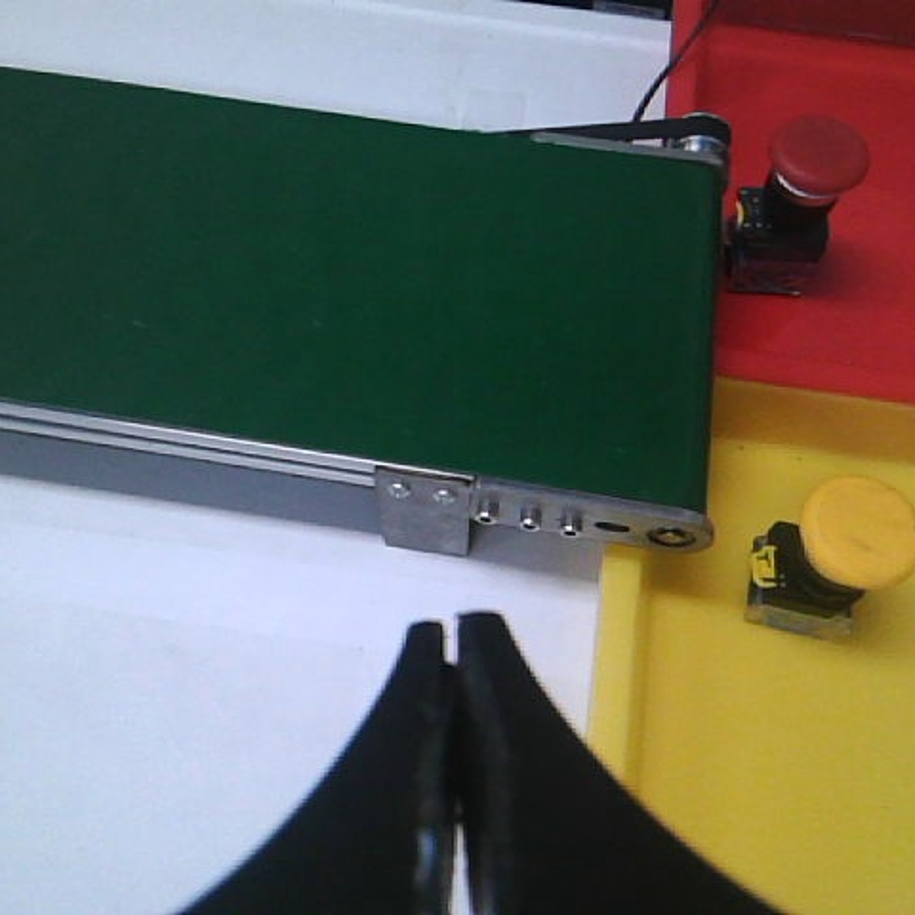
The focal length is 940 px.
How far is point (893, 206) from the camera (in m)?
0.450
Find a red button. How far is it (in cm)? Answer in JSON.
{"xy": [820, 153], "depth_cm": 36.3}
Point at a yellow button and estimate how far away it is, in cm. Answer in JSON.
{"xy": [862, 532], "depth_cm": 29.6}
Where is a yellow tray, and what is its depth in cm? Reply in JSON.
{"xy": [875, 771], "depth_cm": 33.4}
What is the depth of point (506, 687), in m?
0.093
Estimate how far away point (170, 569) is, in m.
0.367
